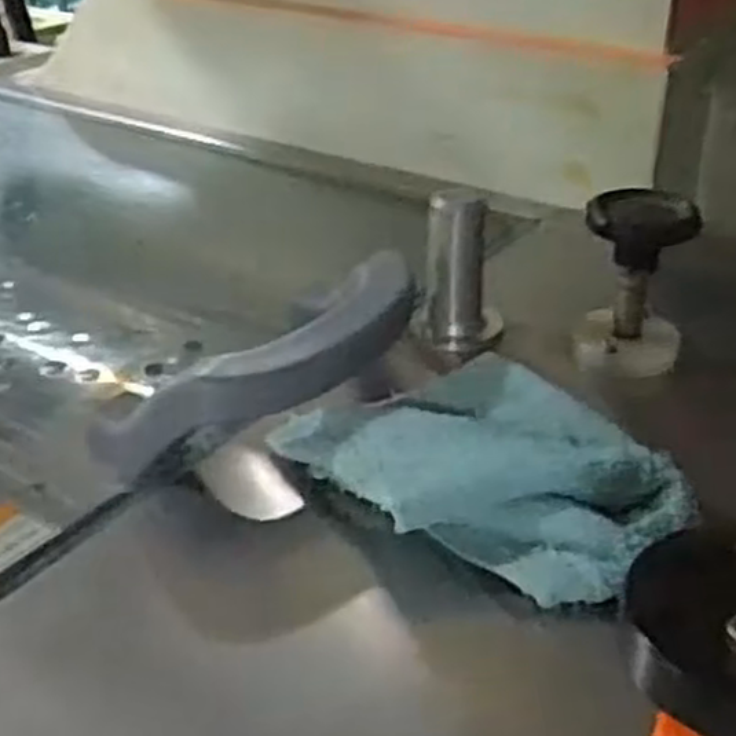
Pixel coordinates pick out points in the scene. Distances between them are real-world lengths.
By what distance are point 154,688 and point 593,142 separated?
0.653m

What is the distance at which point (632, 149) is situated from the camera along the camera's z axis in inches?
36.07

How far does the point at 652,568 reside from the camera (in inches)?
15.06

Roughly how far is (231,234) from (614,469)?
589mm

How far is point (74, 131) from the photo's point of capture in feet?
3.872

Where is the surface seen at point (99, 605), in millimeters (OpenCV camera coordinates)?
(-132, 117, 511)

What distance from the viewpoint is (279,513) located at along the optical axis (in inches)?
22.87

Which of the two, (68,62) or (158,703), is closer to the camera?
(158,703)

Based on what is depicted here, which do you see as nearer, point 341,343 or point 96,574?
point 96,574

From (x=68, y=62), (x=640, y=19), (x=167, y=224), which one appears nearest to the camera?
(x=640, y=19)

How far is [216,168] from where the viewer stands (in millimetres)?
1081

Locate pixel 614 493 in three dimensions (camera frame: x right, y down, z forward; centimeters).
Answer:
(12.8, 6.5, 53.6)

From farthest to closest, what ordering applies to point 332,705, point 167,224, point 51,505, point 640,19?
point 167,224
point 640,19
point 51,505
point 332,705

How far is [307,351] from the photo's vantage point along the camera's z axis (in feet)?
2.004

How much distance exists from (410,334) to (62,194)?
1.557 ft

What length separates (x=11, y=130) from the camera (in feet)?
3.902

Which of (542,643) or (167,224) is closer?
(542,643)

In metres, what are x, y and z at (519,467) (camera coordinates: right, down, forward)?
(0.079, 0.052, 0.540)

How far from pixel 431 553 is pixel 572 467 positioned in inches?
3.58

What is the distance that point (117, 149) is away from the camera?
1134 millimetres

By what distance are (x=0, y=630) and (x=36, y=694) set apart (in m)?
0.046

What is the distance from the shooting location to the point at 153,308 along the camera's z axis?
3.370 ft

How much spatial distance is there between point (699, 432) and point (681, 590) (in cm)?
32.7
